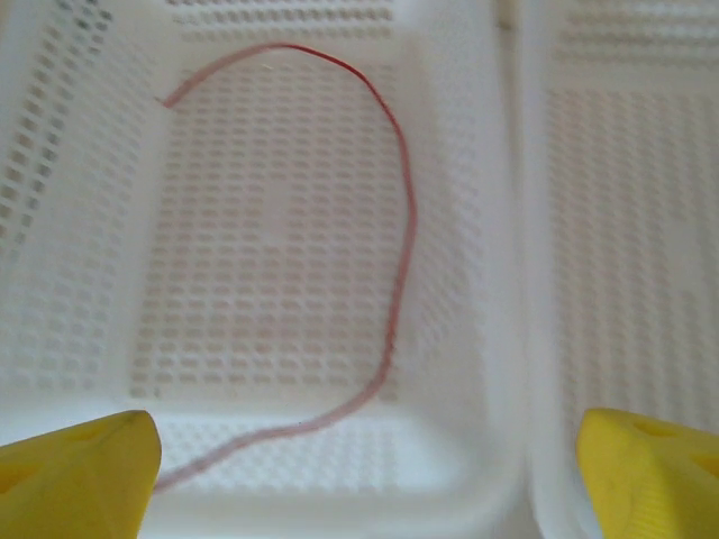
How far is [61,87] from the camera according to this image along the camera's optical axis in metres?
0.261

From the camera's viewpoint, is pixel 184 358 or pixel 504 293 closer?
pixel 504 293

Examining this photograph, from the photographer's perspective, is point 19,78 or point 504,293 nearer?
point 504,293

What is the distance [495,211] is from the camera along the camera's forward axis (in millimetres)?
200

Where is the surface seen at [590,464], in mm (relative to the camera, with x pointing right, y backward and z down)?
(47, -90, 40)

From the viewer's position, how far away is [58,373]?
247mm

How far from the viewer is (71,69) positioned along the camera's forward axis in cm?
26.8

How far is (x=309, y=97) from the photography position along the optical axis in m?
0.336

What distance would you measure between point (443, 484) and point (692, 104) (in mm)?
330

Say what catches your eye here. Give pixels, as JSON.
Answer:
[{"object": "red cable", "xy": [404, 258]}]

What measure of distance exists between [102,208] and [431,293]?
0.716 feet

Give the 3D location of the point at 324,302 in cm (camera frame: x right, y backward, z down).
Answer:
(-2.4, -29.0, 2.2)

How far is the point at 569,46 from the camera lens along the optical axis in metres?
0.312

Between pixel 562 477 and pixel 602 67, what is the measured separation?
0.294 metres

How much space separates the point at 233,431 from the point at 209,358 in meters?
0.048

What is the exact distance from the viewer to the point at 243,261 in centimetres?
30.1

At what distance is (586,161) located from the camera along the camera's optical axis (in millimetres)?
312

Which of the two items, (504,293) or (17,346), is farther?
(17,346)
